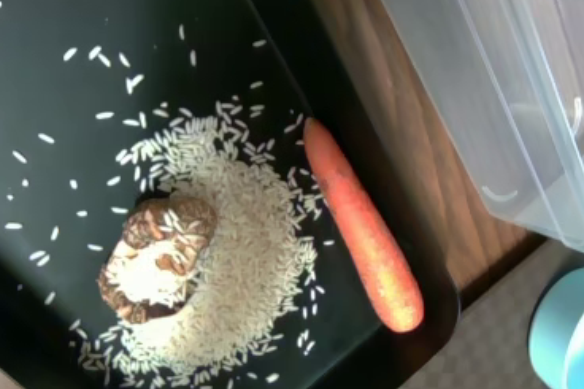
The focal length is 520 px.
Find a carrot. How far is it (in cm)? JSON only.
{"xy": [380, 262], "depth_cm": 28.7}
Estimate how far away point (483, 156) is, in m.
0.30
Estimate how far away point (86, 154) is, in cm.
22.5
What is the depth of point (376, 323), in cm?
32.7
